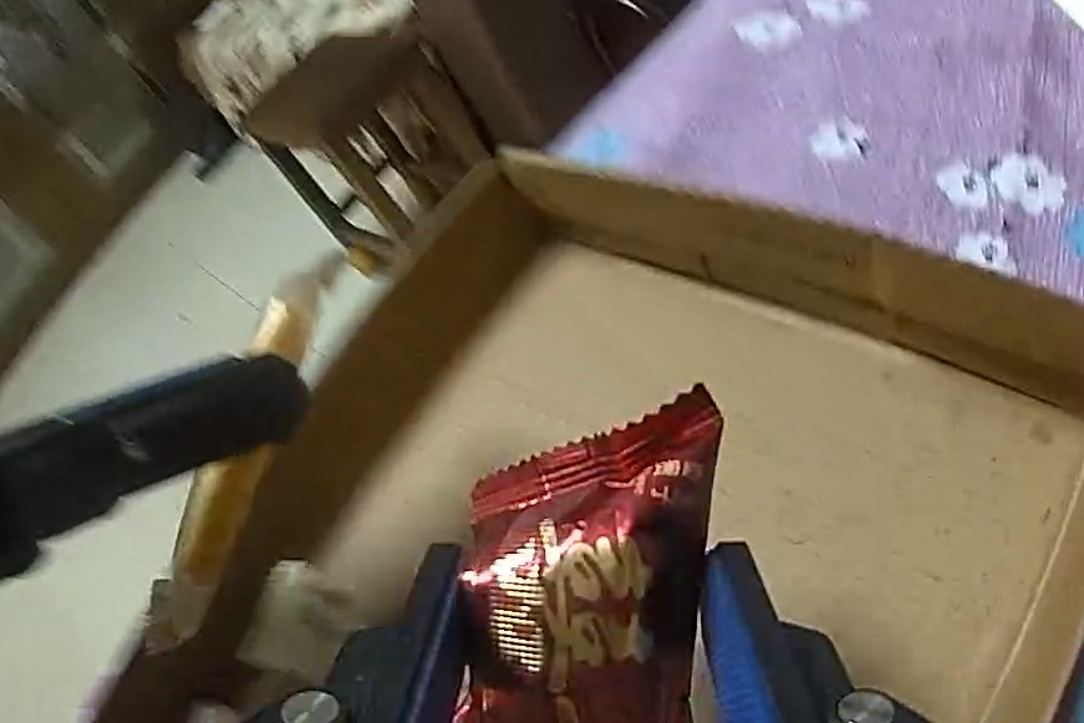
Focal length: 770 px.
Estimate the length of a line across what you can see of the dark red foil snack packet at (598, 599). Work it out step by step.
Actual size ≈ 3.4 cm
Endpoints: (474, 598), (698, 601)
Size in the image = √((698 − 474)² + (601 − 598)²) = 224 px
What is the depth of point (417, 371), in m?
0.248
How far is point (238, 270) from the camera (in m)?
1.941
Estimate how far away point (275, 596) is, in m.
0.209
